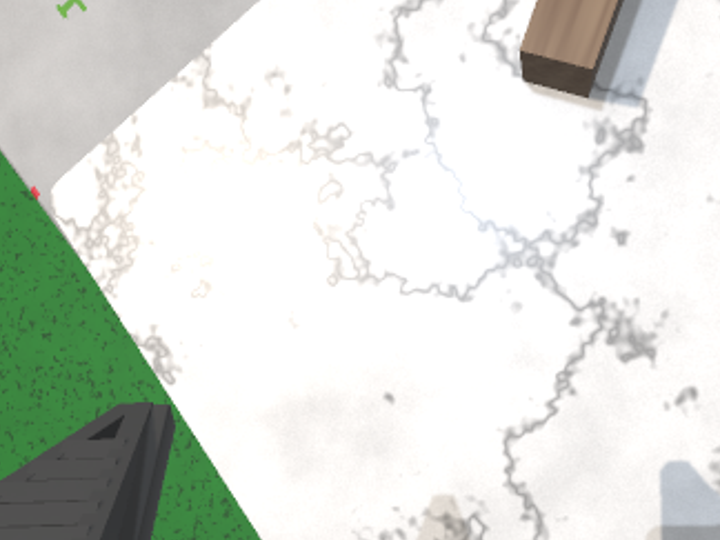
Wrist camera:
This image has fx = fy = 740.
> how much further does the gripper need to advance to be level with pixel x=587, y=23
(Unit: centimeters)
16.0 centimeters
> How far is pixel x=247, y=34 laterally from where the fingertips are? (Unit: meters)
left 0.053 meters
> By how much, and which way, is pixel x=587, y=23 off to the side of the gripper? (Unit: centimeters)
right 5.7 centimeters
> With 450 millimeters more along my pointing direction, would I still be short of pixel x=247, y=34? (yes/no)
no
